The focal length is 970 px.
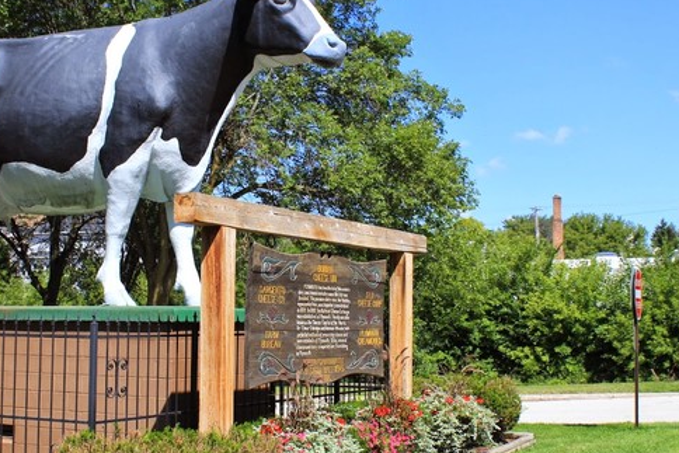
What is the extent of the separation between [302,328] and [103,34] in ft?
11.4

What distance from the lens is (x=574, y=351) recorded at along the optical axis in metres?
32.7

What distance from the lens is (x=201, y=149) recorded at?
29.7 ft

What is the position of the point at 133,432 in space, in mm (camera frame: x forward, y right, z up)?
(7548, -1606, -1612)

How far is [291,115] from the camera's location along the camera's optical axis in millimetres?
19779

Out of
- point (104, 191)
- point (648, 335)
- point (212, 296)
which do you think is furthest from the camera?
point (648, 335)

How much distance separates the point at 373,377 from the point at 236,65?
4.81m

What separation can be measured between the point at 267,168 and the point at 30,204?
36.9ft

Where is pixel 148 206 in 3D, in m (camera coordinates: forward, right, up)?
(20.64, -4.09, 0.42)

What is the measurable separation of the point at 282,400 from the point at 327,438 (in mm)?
1169

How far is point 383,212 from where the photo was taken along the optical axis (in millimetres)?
19842

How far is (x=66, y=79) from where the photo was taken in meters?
9.02

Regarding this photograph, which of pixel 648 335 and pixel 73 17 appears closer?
pixel 73 17

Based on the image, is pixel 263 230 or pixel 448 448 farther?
pixel 448 448

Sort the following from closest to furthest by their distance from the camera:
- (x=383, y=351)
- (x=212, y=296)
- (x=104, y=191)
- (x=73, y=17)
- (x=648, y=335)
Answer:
(x=212, y=296) < (x=104, y=191) < (x=383, y=351) < (x=73, y=17) < (x=648, y=335)

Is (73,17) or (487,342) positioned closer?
(73,17)

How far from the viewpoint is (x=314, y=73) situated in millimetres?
21804

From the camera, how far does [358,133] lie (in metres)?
20.2

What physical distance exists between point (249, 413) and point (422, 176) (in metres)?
11.5

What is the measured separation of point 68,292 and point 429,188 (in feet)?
51.2

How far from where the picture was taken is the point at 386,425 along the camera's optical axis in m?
9.74

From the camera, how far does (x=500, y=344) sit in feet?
108

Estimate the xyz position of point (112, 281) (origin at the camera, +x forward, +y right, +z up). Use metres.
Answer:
(8.95, -2.10, -0.51)
